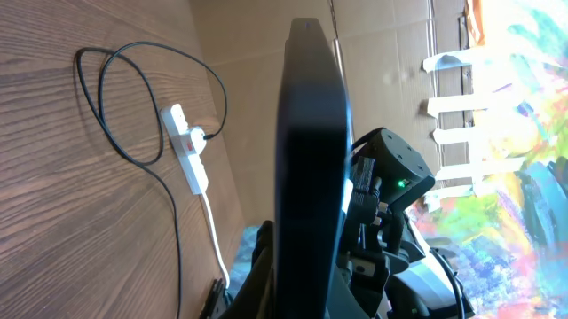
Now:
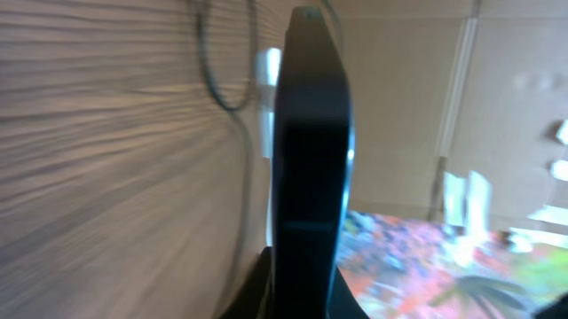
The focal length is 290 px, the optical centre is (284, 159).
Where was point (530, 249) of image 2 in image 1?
[440, 205]
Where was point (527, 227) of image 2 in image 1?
[435, 188]
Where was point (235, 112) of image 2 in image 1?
[149, 166]
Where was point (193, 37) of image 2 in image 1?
[96, 119]
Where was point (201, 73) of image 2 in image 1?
[109, 144]
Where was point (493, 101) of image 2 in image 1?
[373, 97]
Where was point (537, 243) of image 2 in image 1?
[444, 198]
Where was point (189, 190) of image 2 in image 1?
[123, 236]
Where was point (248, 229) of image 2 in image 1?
[195, 260]
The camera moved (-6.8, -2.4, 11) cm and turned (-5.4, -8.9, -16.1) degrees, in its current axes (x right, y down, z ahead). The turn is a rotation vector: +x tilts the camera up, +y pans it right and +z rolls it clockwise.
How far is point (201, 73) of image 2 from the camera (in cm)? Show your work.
Same point in image 1: (109, 144)
Lens distortion: small
With the camera's turn undone = (109, 144) rotated by (5.4, 8.9, 16.1) degrees = (177, 79)
Parallax in x = 177 - 201 = -24 px
Pixels from centre = 177 - 284 = -107 px
Depth = (focal length · move right - pixels from centre · move ahead) / parallax = (290 · (-6.8) - (-107) · 11) / (-24) = (-1972 - (-1177)) / (-24) = -795 / (-24) = 33.1 cm
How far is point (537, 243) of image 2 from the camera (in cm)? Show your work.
Same point in image 1: (444, 198)
Lens distortion: small
With the camera's turn undone = (444, 198) rotated by (5.4, 8.9, 16.1) degrees = (489, 226)
Parallax in x = 489 - 537 = -48 px
Pixels from centre = 489 - 284 = 205 px
Depth = (focal length · move right - pixels from centre · move ahead) / parallax = (290 · (-6.8) - 205 · 11) / (-48) = (-1972 - 2255) / (-48) = -4227 / (-48) = 88.1 cm
